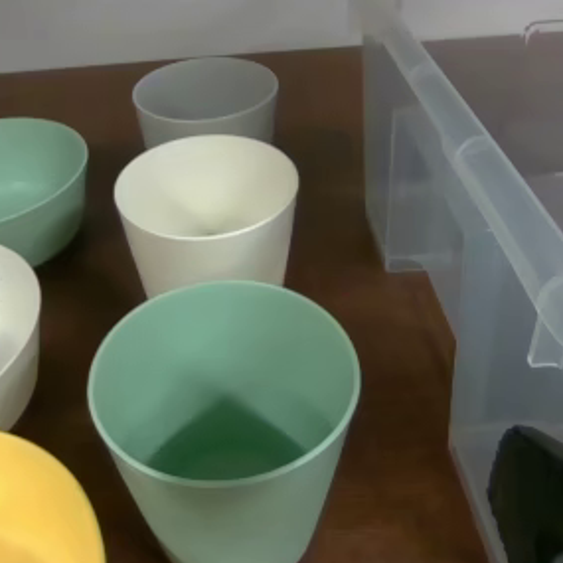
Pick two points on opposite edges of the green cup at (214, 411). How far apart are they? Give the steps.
Actual size ≈ 9.2 cm
Endpoints: (167, 554), (258, 282)
Size in pixels = √((258 - 167)² + (554 - 282)²) = 287 px
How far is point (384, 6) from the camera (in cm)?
24.7
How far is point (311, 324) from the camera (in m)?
0.209
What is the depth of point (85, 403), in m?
0.285
